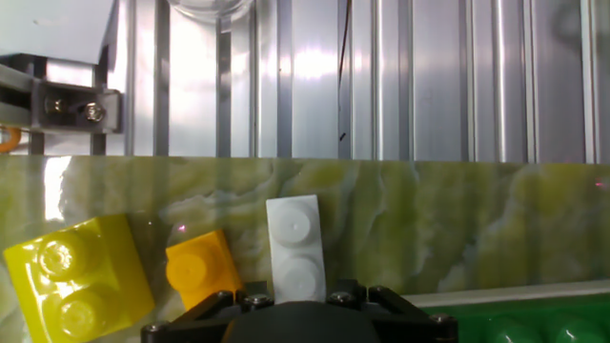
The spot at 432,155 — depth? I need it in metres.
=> 0.279 m.
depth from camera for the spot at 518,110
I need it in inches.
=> 11.1 in.
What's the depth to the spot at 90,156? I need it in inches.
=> 10.8 in.
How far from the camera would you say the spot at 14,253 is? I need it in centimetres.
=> 23.8 cm.
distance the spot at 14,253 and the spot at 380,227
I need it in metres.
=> 0.212 m.
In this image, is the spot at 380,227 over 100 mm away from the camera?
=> Yes.
